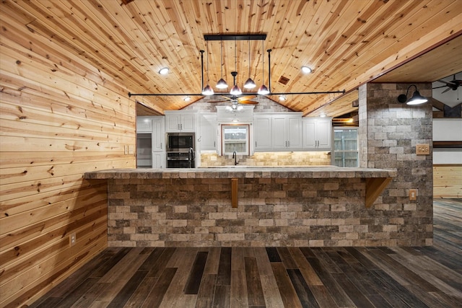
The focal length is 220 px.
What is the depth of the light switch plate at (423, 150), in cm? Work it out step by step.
Endpoints: (415, 149), (430, 149)
True size ≈ 19.3 cm
Size in the image = 430 - 415 = 15 px
Distance from the camera = focal length * true size / size in the image = 220 * 19.3 / 15 = 283.1 cm
